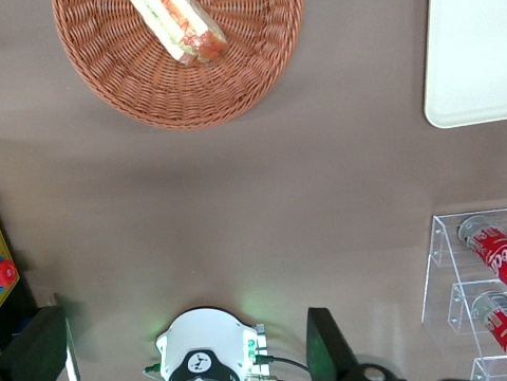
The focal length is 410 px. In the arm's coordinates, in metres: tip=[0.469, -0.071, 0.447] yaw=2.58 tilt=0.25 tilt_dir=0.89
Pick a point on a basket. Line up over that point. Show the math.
Basket: pixel (97, 55)
Where the gripper would land: (217, 95)
Gap right in the picture ≈ -0.155 m
Gap up in the picture ≈ 0.053 m
Picture right, in the arm's axes = (cos(yaw), sin(yaw)) = (cos(2.58), sin(2.58)) = (-0.846, 0.533)
Picture up, in the arm's axes = (-sin(yaw), cos(yaw)) = (-0.533, -0.846)
Move = gap right × picture right + gap up × picture up = -0.155 × (-0.846, 0.533) + 0.053 × (-0.533, -0.846) = (0.103, -0.127) m
New position = tip + move = (0.469, -0.071) + (0.103, -0.127) = (0.572, -0.198) m
Length of the move = √(0.103² + (-0.127)²) = 0.164 m
Lined up to begin with (within 0.02 m)? 0.164 ≥ 0.02, so no
